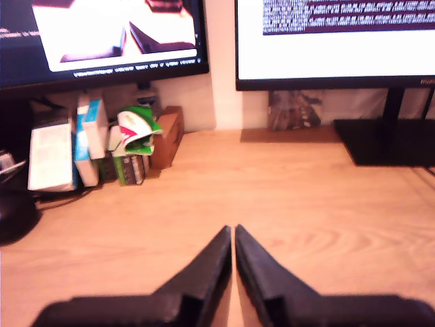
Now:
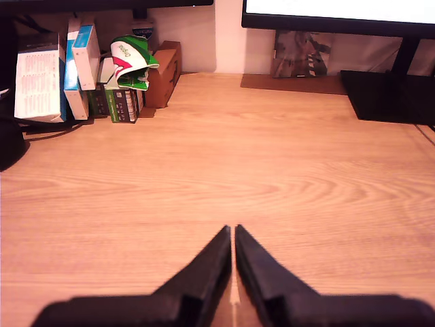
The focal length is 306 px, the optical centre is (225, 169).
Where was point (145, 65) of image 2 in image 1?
[150, 131]
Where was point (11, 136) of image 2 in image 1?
[24, 207]
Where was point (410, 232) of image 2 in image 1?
[418, 279]
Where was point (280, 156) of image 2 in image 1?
[282, 208]
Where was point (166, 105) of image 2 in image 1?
[170, 165]
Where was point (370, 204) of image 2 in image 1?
[375, 252]
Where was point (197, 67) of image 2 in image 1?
[198, 127]
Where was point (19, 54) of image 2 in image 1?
[34, 130]
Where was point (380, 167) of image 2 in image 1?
[381, 213]
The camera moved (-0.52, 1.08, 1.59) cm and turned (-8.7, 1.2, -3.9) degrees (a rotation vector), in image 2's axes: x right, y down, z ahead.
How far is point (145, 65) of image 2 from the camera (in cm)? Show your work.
In image 1: (150, 131)
Lens distortion: small
Without the rotation = (150, 131) rotated by (8.7, -1.2, 3.9) degrees = (145, 77)
Shift in y = 77 - 65 = 12 px
Pixels from centre = 77 - 169 = -92 px
Depth = (focal length · move down - pixels from centre · move ahead) / shift = (306 · 1.08 - (-92) · 1.59) / 12 = (330.48 - (-146.28)) / 12 = 476.76 / 12 = 39.7 cm
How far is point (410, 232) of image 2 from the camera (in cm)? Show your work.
In image 1: (418, 279)
Lens distortion: small
Without the rotation = (418, 279) rotated by (8.7, -1.2, 3.9) degrees = (395, 240)
Shift in x = 395 - 410 = -15 px
Pixels from centre = 395 - 225 = 170 px
Depth = (focal length · move right - pixels from centre · move ahead) / shift = (306 · (-0.52) - 170 · 1.59) / (-15) = (-159.12 - 270.3) / (-15) = -429.42 / (-15) = 28.6 cm
